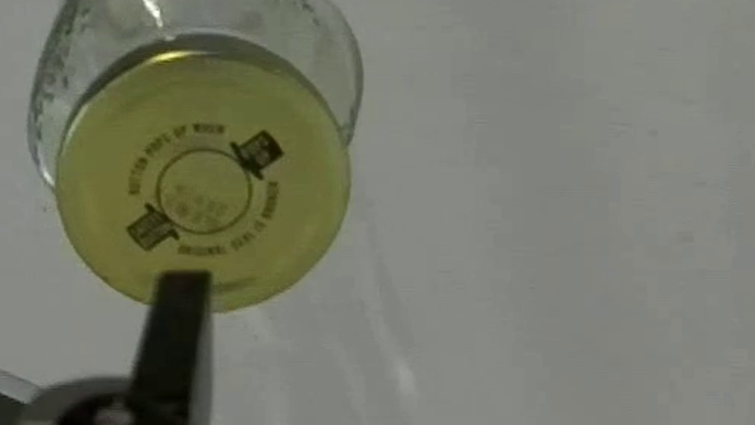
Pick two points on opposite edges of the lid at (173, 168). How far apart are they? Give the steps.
Physical span ≈ 6.3 cm
Endpoints: (59, 155), (348, 190)
Span in the image = sqrt((348 - 59)^2 + (190 - 155)^2) = 291 px
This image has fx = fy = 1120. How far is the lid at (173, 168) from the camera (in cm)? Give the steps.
Distance = focal length * physical span / span in the image = 1120 * 6.3 / 291 = 24.2 cm
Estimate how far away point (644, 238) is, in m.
0.478
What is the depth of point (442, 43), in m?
0.429
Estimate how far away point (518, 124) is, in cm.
44.7
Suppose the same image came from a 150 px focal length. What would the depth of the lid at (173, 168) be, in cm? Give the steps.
Distance = focal length * physical span / span in the image = 150 * 6.3 / 291 = 3.2 cm
